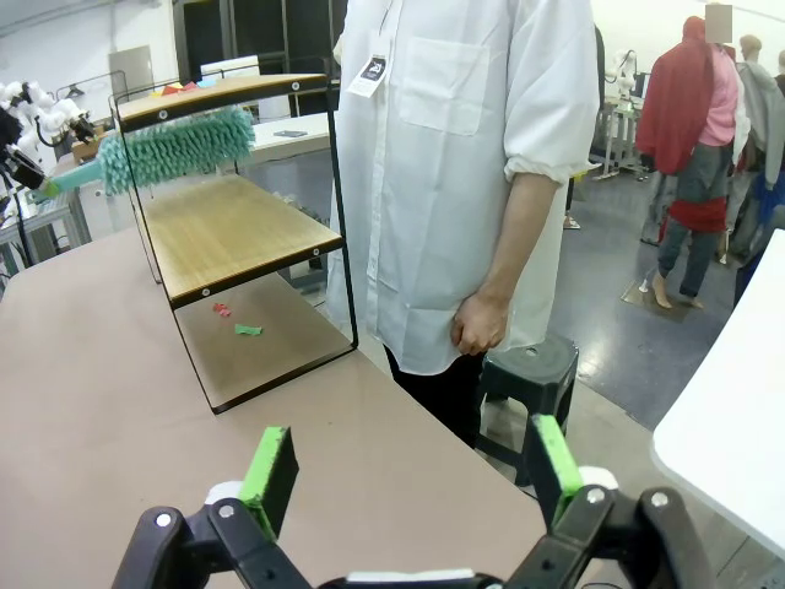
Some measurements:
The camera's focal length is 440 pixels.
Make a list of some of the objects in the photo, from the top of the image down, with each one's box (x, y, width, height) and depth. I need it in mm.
clothed mannequin: [637, 17, 111, 291]; 1544 mm
name badge: [348, 39, 41, 59]; 624 mm
white table: [243, 113, 87, 50]; 1754 mm
white table: [0, 190, 92, 74]; 1792 mm
white table: [653, 231, 132, 327]; 411 mm
dark plastic stool: [476, 334, 103, 152]; 1139 mm

